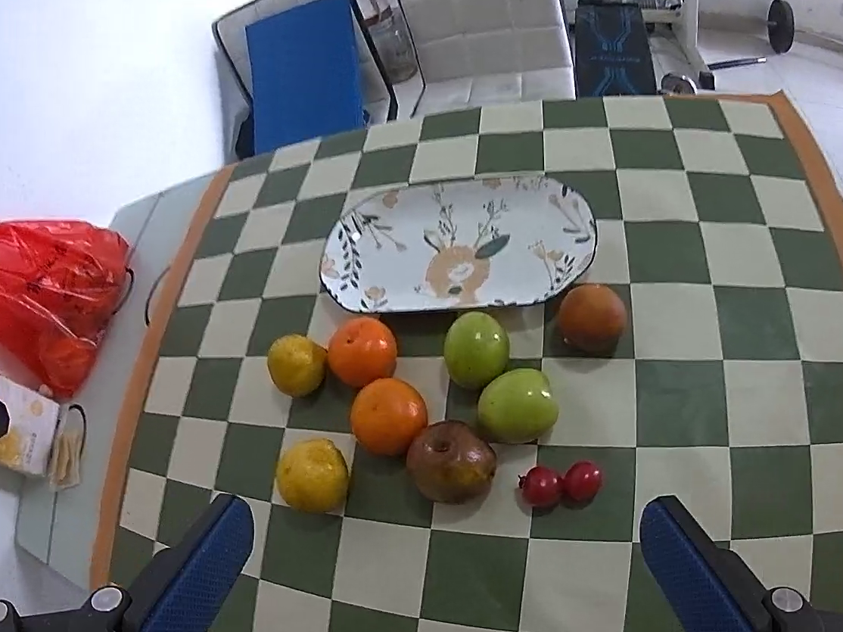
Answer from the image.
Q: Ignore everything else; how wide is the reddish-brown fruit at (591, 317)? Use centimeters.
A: About 5.5 centimeters, judging by the image.
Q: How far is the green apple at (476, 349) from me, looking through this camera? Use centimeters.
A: Roughly 35.9 centimeters.
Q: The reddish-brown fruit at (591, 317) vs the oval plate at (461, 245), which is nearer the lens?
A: The reddish-brown fruit is closer.
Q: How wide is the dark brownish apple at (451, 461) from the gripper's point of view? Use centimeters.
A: I'd say 6.4 centimeters.
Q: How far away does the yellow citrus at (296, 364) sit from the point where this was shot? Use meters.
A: Roughly 0.406 meters.
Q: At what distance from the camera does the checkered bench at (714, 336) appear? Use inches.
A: 14.0 inches, roughly.
